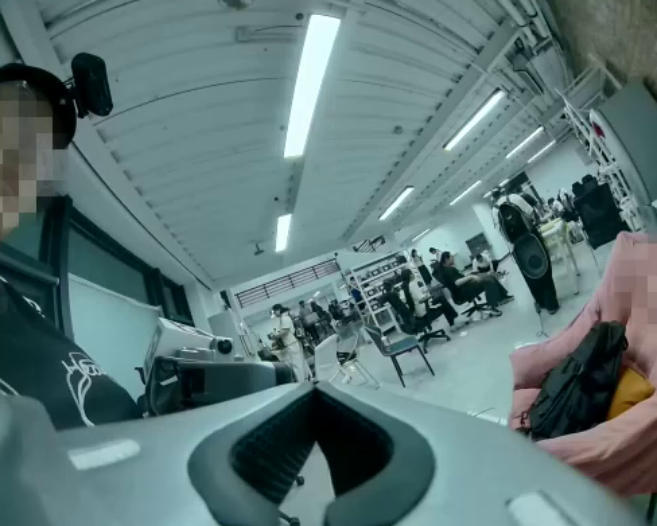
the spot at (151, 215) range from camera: 188 cm
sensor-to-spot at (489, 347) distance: 184 cm
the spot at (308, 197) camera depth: 316 cm
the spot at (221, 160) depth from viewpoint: 182 cm
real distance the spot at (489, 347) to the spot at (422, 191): 360 cm
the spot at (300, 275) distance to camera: 407 cm
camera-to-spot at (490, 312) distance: 263 cm
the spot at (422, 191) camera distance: 438 cm
